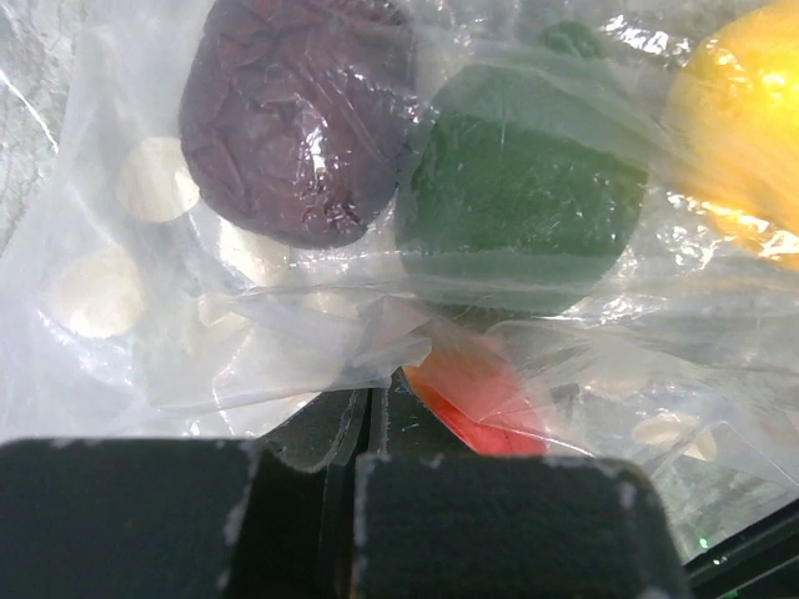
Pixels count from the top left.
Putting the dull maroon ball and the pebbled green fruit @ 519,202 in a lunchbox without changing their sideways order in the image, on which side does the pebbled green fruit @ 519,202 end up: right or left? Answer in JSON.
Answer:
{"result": "right"}
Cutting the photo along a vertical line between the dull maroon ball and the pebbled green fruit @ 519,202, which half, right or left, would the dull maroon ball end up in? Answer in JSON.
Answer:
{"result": "left"}
